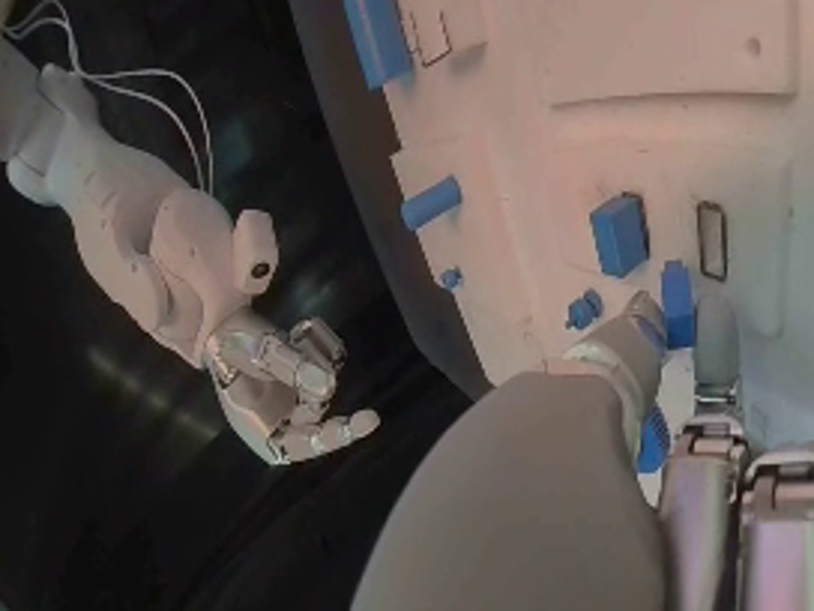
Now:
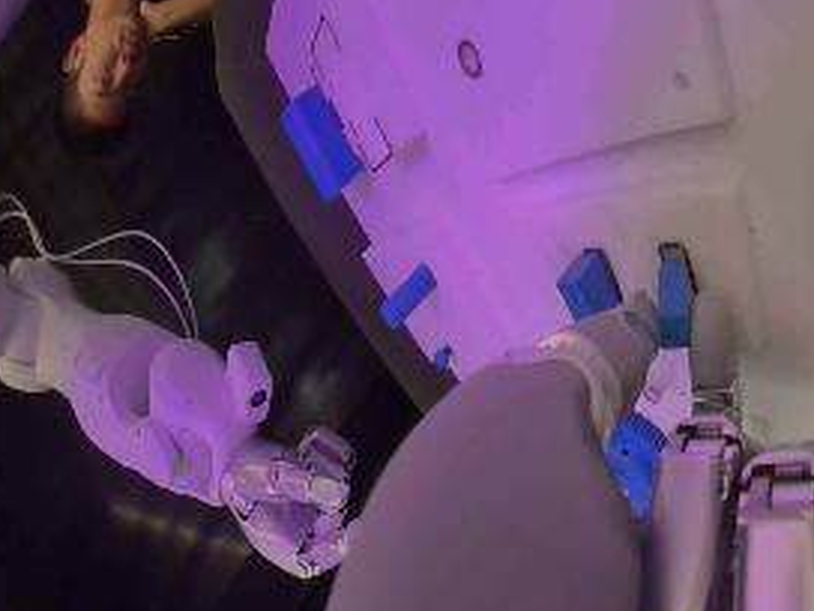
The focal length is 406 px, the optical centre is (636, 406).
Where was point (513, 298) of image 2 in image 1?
[536, 230]
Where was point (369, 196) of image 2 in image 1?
[411, 97]
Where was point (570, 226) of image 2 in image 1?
[612, 165]
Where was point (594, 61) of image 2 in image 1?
[674, 7]
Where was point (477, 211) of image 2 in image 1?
[520, 132]
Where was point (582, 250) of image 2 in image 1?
[620, 191]
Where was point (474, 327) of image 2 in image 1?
[489, 255]
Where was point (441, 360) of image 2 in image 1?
[447, 283]
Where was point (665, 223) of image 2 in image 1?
[709, 182]
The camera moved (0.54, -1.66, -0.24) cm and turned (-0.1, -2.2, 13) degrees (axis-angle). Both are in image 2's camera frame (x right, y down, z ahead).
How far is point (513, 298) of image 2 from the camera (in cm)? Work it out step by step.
Match in image 1: (536, 230)
Lens distortion: too large to triangulate
Depth by eye ≈ 22.0 cm
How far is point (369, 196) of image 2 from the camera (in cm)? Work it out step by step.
Match in image 1: (411, 97)
Lens distortion: too large to triangulate
Depth by eye ≈ 24.5 cm
